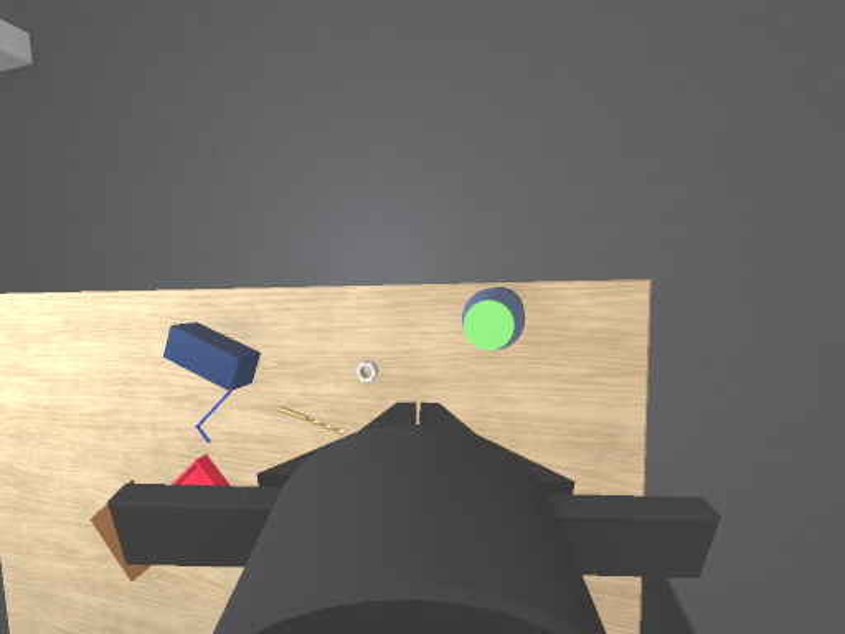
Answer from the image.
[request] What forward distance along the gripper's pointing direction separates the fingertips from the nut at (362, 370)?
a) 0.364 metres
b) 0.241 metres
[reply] b
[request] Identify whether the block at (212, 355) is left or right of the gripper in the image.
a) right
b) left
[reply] b
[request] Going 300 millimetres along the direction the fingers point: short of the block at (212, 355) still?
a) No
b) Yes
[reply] a
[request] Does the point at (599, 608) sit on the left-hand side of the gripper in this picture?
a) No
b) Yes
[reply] a
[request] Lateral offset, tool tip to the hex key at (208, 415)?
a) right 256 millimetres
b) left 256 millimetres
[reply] b
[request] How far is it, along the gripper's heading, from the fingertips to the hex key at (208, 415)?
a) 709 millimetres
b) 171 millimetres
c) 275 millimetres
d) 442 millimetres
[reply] c
